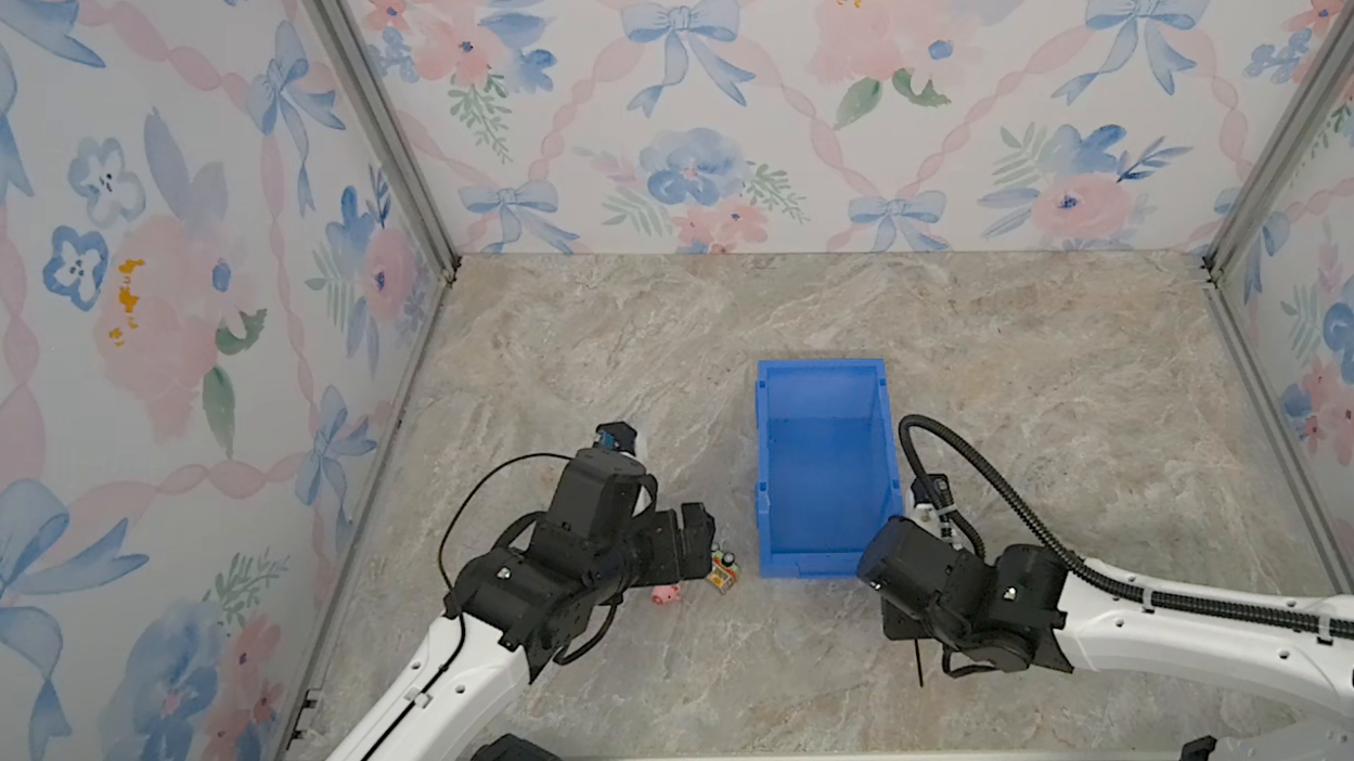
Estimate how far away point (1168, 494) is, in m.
0.98
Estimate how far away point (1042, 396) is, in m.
1.07
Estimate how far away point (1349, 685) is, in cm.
43.8
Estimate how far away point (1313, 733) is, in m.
0.55
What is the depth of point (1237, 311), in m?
1.23
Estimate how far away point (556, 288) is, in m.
1.19
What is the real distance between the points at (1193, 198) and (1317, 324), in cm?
24.4
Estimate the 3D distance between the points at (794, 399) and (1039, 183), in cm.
46.8
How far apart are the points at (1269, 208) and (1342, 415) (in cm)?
31.0
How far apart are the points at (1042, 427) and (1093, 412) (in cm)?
7.4
